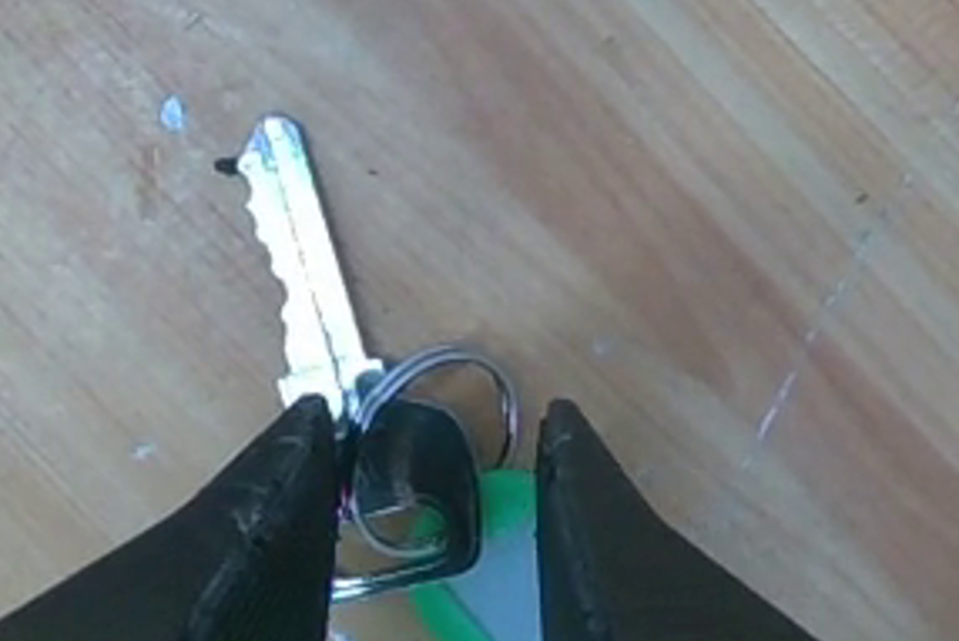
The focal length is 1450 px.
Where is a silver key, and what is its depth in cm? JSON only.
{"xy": [330, 370], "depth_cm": 15.7}
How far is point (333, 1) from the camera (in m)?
0.156
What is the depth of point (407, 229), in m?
0.157
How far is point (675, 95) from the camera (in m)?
0.156
